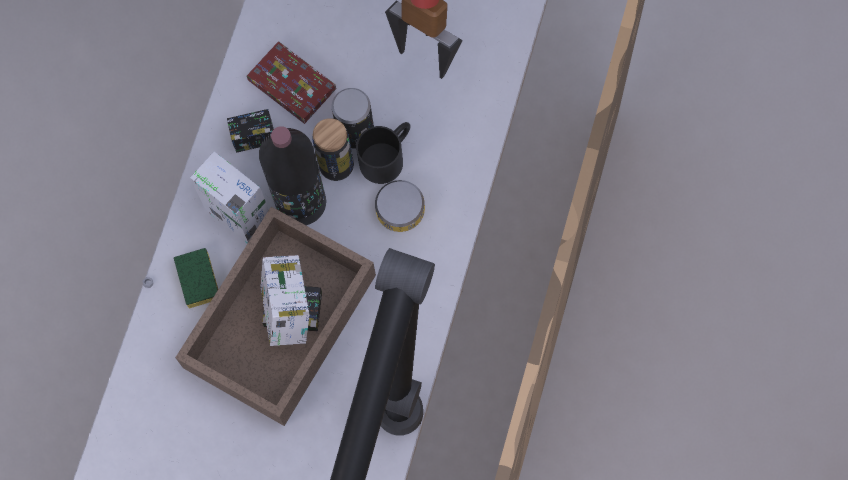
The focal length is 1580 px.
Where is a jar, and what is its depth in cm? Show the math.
Pixel: (333, 149)
Edge pixels: (316, 153), (350, 146)
Size in the image = sqrt((350 - 316)**2 + (153 - 146)**2) = 35 px
True size ~ 5.8 cm
Distance = focal length * true size / size in the image = 1580 * 5.8 / 35 = 261.8 cm
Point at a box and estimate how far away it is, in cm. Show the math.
Pixel: (284, 300)
Edge pixels: (277, 256), (291, 343)
Size in the image = sqrt((291 - 277)**2 + (343 - 256)**2) = 88 px
True size ~ 14.6 cm
Distance = focal length * true size / size in the image = 1580 * 14.6 / 88 = 262.1 cm
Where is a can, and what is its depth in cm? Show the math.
Pixel: (353, 112)
Edge pixels: (341, 91), (364, 130)
Size in the image = sqrt((364 - 341)**2 + (130 - 91)**2) = 45 px
True size ~ 7.6 cm
Distance = focal length * true size / size in the image = 1580 * 7.6 / 45 = 266.8 cm
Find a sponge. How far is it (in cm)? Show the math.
Pixel: (196, 277)
Edge pixels: (189, 252), (203, 303)
Size in the image = sqrt((203 - 189)**2 + (303 - 252)**2) = 53 px
True size ~ 9.3 cm
Distance = focal length * true size / size in the image = 1580 * 9.3 / 53 = 277.2 cm
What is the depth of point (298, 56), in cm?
279.5
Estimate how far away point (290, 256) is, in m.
2.607
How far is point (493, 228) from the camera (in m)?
3.516
